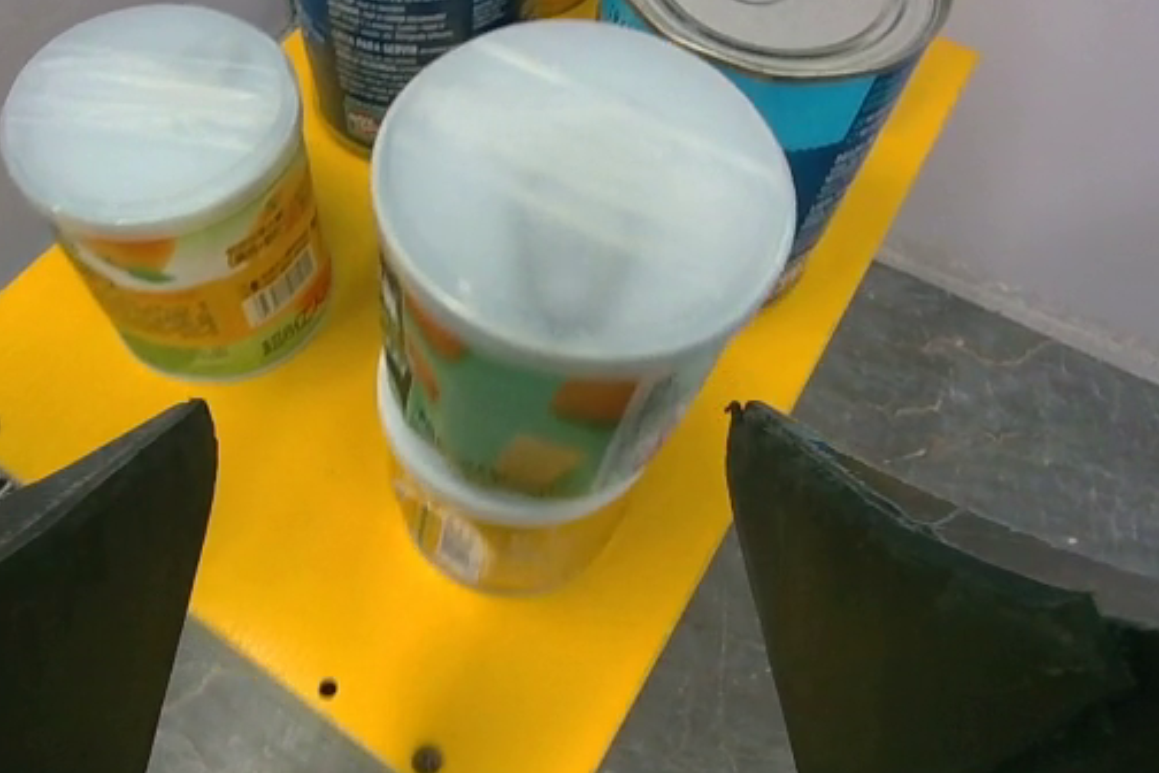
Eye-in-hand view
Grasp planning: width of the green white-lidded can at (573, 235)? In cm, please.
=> 6.3 centimetres.
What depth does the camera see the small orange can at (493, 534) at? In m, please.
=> 0.205 metres.
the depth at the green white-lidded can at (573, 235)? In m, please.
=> 0.136 metres.
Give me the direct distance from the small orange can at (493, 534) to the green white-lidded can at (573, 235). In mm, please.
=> 93 millimetres.
